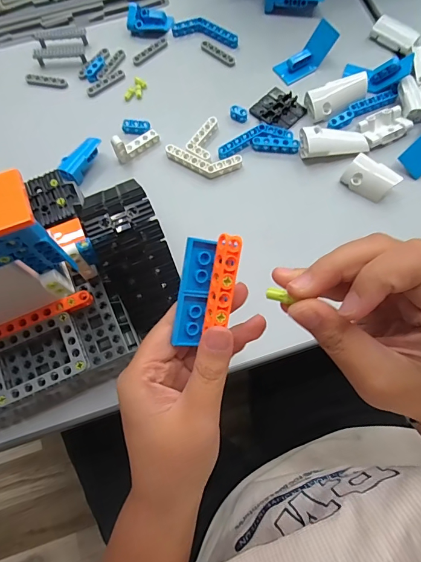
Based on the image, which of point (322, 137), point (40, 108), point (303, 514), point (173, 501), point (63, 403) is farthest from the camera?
point (40, 108)

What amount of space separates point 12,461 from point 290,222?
866 mm

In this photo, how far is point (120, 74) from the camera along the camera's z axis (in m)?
0.442

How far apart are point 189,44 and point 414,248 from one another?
416 millimetres

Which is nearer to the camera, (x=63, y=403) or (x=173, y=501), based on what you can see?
(x=173, y=501)

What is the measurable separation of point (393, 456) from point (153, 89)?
0.487 meters

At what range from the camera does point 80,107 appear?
1.422 feet

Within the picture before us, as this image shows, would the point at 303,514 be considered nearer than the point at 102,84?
Yes

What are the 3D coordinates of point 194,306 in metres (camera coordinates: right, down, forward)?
(-0.009, 0.014, 0.210)

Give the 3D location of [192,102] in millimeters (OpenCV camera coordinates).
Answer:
(-20, -200, 432)

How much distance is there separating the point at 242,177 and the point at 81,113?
0.651ft

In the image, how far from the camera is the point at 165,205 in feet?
1.265

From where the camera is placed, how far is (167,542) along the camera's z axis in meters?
0.211

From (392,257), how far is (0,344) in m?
0.277

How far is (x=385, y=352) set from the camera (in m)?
0.173

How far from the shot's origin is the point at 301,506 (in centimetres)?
29.0

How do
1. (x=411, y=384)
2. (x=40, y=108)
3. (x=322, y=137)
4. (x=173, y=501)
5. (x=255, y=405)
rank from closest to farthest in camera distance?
(x=411, y=384)
(x=173, y=501)
(x=322, y=137)
(x=40, y=108)
(x=255, y=405)

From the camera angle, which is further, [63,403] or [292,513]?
[63,403]

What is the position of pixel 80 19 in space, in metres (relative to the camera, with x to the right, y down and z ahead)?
(-0.160, -0.319, 0.479)

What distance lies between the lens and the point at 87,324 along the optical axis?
0.301m

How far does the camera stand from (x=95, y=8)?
484 millimetres

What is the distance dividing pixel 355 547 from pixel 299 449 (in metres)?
0.214

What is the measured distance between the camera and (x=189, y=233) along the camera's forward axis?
37.9 cm
